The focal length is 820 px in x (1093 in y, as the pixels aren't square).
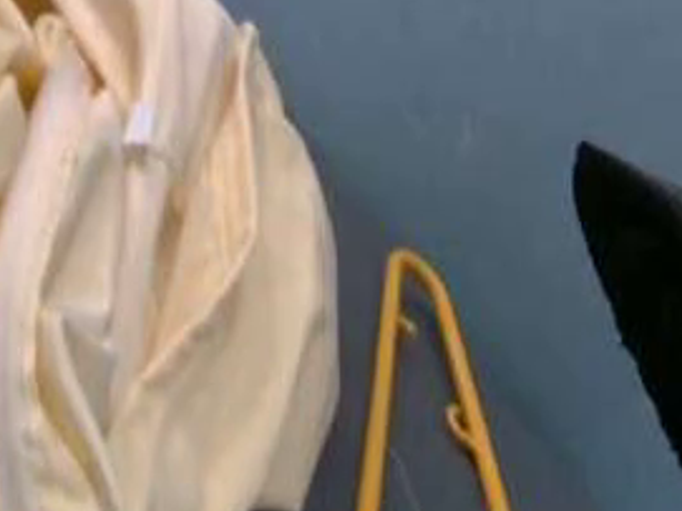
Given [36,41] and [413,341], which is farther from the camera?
[413,341]

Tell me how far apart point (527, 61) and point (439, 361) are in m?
0.189

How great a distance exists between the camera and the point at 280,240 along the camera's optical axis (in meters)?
0.386

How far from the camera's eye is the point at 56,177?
271mm

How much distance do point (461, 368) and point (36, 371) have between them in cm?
31.4

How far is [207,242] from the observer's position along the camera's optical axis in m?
0.344

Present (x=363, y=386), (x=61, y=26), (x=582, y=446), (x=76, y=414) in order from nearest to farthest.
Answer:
(x=76, y=414)
(x=61, y=26)
(x=363, y=386)
(x=582, y=446)

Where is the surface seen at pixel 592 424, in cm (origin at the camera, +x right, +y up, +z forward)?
(17.2, -8.8, 62.8)

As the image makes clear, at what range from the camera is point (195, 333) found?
1.021ft

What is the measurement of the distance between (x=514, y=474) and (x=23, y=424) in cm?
34.5

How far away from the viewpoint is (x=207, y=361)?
32.0 cm

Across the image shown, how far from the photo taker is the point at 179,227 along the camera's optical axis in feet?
1.099

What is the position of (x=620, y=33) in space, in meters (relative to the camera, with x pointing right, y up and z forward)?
(0.181, 0.111, 0.582)

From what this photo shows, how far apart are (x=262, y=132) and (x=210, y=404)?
127mm

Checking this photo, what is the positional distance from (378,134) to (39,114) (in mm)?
405

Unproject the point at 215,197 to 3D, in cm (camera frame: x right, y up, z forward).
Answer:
(-5.6, 1.9, 35.6)

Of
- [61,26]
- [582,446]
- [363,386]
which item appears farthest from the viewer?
[582,446]

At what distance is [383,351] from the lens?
479 millimetres

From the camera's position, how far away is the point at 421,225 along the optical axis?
65.7 cm

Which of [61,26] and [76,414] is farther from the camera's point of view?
[61,26]

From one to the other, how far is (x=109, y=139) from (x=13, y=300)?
0.249ft

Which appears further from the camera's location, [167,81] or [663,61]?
[663,61]

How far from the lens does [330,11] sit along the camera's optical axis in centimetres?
66.2
